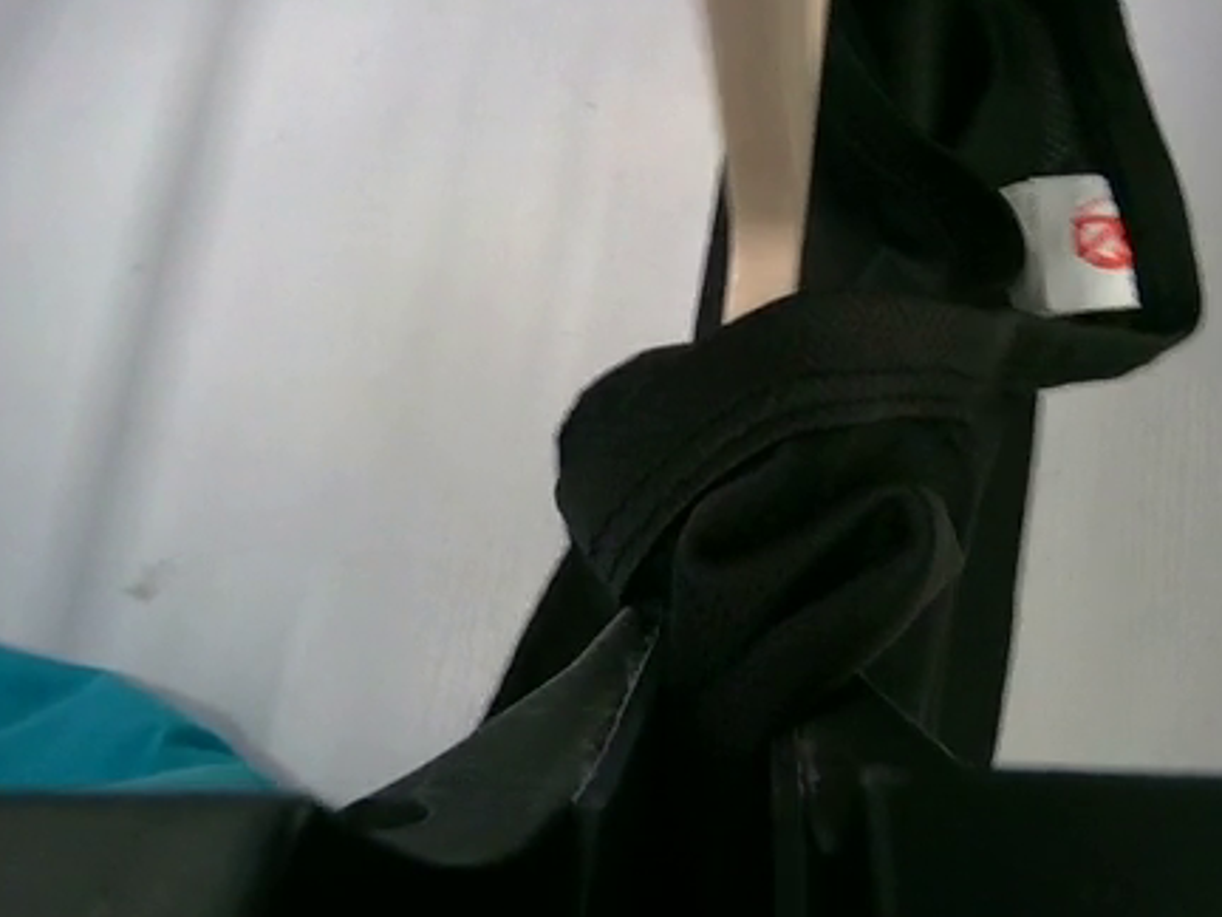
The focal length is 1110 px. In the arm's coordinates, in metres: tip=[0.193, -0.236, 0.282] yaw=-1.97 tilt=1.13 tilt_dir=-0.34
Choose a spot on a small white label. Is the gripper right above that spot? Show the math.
Small white label: pixel (1079, 253)
Spot straight below the gripper: (723, 610)
Gap right in the picture ≈ 0.057 m
Gap up in the picture ≈ 0.071 m
Picture right, in the arm's axes = (cos(yaw), sin(yaw)) = (cos(-1.97), sin(-1.97)) = (-0.389, -0.921)
Picture up, in the arm's axes = (-sin(yaw), cos(yaw)) = (0.921, -0.389)
Move = gap right · picture right + gap up · picture up = 0.057 · (-0.389, -0.921) + 0.071 · (0.921, -0.389) = (0.043, -0.080) m
Target = tip + move = (0.193, -0.236) + (0.043, -0.080) = (0.236, -0.316) m
Distance to move = √(0.043² + (-0.080)²) = 0.091 m
Lined up (within 0.02 m)? 0.091 ≥ 0.02, so no
